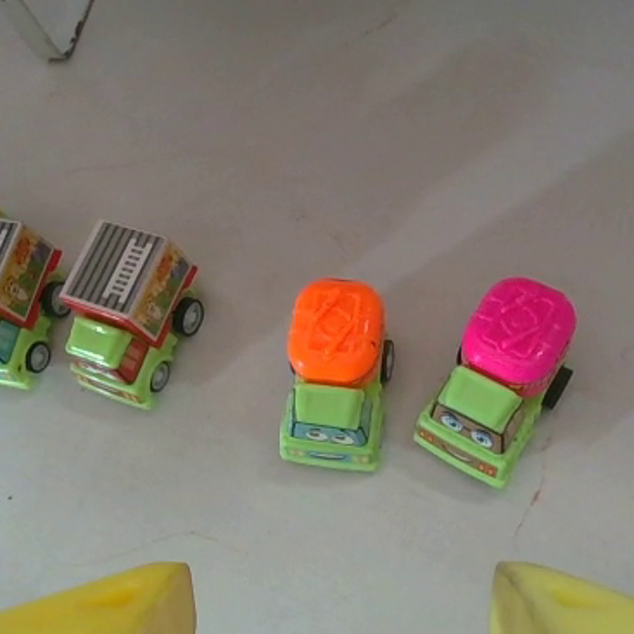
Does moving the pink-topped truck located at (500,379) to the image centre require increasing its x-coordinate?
No
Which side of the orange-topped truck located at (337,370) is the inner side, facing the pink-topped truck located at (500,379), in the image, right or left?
Right
